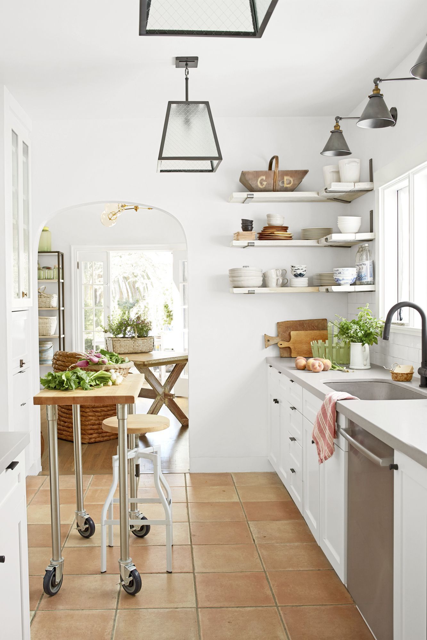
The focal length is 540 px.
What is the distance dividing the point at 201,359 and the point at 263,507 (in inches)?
49.5

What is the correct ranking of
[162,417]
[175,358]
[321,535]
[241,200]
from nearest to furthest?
[321,535] < [162,417] < [241,200] < [175,358]

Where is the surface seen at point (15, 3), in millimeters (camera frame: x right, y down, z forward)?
(-925, -1484, 2512)

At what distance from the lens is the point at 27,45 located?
2951 mm

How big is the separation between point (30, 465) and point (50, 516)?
0.77 metres

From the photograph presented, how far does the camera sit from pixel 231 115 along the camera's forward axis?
4188 mm

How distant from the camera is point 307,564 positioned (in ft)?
9.12

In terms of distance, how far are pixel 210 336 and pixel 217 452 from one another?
931 millimetres

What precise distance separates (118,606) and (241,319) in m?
2.38

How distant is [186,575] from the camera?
2686 millimetres

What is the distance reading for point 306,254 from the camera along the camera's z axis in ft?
14.2

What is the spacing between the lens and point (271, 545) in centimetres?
300

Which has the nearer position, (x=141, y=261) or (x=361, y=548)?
(x=361, y=548)

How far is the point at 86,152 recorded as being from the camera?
4.18 meters

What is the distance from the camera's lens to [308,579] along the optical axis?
103 inches

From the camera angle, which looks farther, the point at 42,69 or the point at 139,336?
the point at 139,336

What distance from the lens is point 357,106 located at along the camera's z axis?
3.96m

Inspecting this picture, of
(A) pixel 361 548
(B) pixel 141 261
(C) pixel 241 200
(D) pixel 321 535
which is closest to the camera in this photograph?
(A) pixel 361 548

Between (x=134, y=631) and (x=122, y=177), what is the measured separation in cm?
313

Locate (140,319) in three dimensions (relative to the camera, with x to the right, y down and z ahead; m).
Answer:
(-0.79, -0.01, 5.84)

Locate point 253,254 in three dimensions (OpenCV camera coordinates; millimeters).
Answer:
(317, -523, 4281)

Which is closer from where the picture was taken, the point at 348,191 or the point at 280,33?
the point at 280,33

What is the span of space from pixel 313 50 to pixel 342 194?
1100 mm
